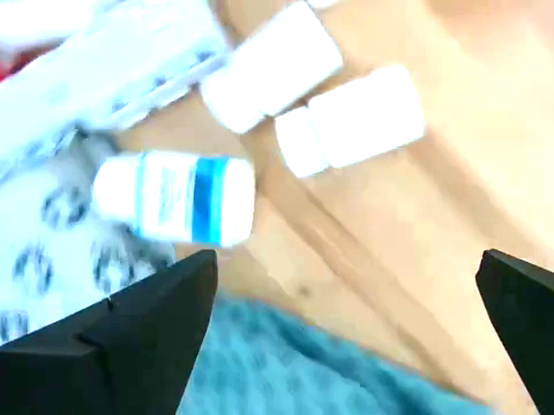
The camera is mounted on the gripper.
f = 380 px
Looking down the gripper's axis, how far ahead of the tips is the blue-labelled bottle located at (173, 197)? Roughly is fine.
The blue-labelled bottle located at (173, 197) lies ahead of the gripper tips, along the gripper axis, by 0.10m.
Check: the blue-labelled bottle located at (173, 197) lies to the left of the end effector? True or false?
True.
